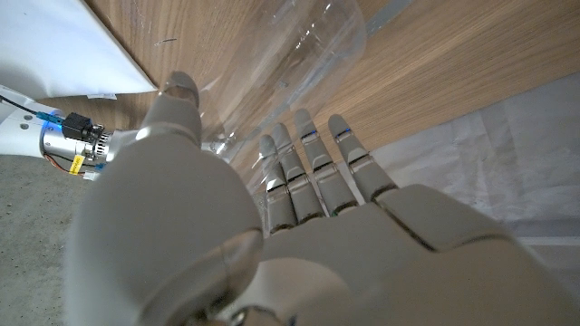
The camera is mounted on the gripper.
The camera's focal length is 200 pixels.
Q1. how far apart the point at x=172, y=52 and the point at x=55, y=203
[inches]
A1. Around 25.7 inches.

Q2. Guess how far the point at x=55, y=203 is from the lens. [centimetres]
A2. Around 59.7 centimetres.

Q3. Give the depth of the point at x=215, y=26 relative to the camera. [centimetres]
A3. Around 25.1 centimetres.

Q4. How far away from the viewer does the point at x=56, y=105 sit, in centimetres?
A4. Around 40.9 centimetres.

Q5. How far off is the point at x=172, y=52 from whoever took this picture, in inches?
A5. Around 11.3 inches.

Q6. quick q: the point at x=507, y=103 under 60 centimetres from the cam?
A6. Yes.

